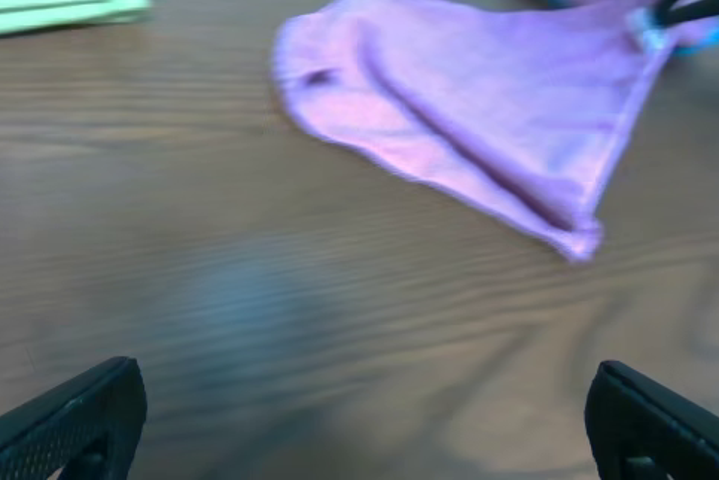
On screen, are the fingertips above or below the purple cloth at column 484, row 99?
below

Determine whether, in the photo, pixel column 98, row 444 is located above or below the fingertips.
below

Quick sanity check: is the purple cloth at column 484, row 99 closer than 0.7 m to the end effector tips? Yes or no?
yes

